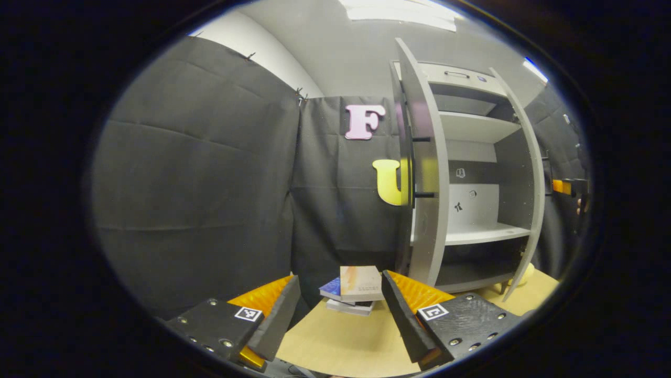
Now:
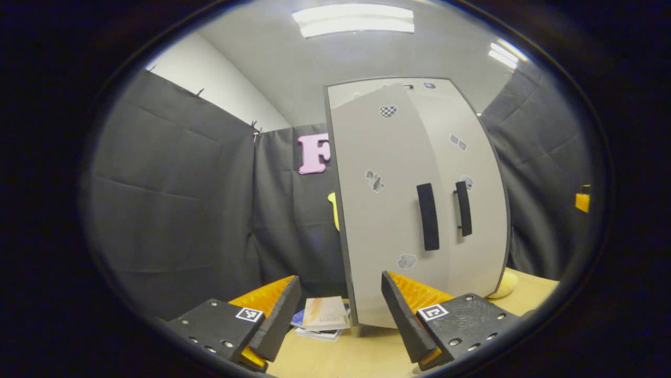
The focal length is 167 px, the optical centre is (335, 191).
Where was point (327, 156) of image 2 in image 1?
[374, 126]
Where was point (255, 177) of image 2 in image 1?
[299, 138]
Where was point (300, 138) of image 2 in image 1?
[347, 107]
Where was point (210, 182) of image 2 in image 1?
[256, 137]
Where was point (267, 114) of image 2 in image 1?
[308, 84]
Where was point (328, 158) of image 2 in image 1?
[375, 127]
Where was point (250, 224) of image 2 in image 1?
[289, 183]
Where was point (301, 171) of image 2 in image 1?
[347, 136]
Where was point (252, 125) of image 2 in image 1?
[298, 91]
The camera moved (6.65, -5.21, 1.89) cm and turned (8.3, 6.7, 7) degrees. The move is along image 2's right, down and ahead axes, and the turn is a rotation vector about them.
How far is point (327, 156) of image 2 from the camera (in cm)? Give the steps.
Same point in image 1: (374, 126)
Lens distortion: too large to triangulate
Estimated depth ≈ 50.4 cm
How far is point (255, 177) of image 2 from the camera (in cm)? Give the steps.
Same point in image 1: (299, 138)
Lens distortion: too large to triangulate
Estimated depth ≈ 51.0 cm
